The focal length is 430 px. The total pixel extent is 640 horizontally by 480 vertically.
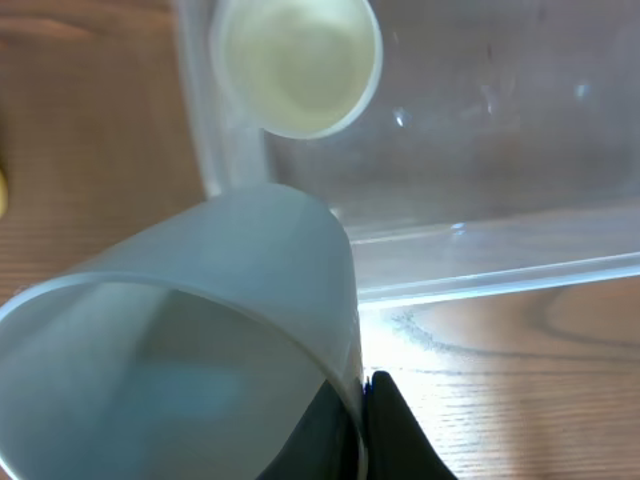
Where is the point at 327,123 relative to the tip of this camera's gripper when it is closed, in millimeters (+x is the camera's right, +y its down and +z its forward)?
(-1, -109, 185)

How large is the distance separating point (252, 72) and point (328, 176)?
81 millimetres

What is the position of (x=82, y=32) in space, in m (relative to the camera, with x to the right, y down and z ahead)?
(-0.150, -0.131, 0.283)

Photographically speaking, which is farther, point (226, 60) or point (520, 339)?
point (520, 339)

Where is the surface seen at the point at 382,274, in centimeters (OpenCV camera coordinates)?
(4.4, 2.4, 30.4)

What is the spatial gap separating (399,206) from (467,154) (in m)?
0.06

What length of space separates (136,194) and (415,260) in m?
0.20

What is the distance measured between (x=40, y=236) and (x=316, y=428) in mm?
320

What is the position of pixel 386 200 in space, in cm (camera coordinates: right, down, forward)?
(4.5, -2.7, 29.0)

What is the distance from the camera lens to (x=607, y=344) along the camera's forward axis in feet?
0.99

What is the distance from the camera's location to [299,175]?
29.1cm

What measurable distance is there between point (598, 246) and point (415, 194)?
0.13 meters

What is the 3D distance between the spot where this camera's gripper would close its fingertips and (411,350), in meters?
0.23

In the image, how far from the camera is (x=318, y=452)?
0.208 ft

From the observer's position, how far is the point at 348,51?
10.60 inches

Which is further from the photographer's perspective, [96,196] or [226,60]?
[96,196]

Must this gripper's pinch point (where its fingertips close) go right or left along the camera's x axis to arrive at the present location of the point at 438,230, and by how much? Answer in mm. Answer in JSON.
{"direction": "right", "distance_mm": 75}

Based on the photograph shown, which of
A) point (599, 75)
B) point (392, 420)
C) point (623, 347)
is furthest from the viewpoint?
point (623, 347)

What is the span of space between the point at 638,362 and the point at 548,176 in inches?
6.33

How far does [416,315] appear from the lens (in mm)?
310

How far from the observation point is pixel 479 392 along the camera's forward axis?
32.1 cm

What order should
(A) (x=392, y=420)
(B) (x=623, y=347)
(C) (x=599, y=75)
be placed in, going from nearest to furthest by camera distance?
(A) (x=392, y=420) < (C) (x=599, y=75) < (B) (x=623, y=347)

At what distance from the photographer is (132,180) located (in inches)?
11.97

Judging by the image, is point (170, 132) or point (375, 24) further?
point (170, 132)

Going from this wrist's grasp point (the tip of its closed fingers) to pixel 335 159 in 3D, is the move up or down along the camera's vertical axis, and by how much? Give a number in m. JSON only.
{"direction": "up", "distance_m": 0.087}

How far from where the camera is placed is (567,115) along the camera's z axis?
26.6cm

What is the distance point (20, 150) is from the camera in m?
0.31
